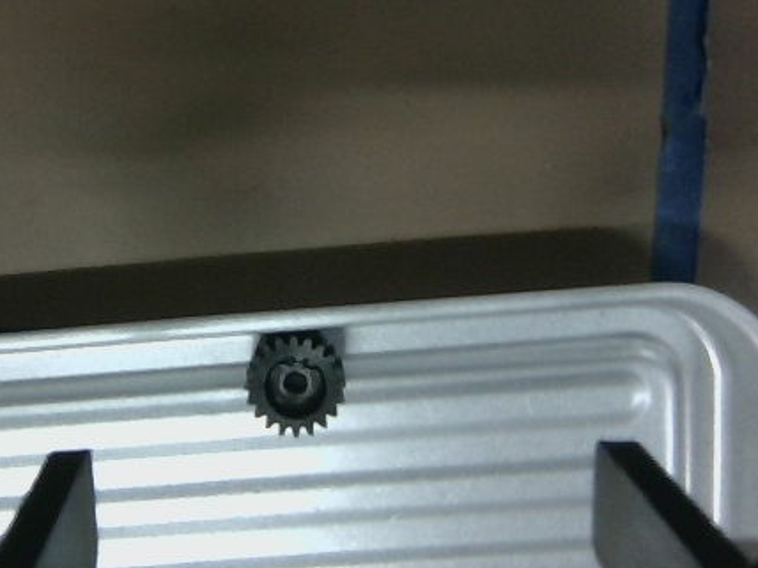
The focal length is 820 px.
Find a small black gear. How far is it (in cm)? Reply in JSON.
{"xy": [296, 377], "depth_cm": 18.0}
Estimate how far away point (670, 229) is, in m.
0.185
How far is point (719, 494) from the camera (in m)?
0.189
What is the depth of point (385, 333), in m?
0.185
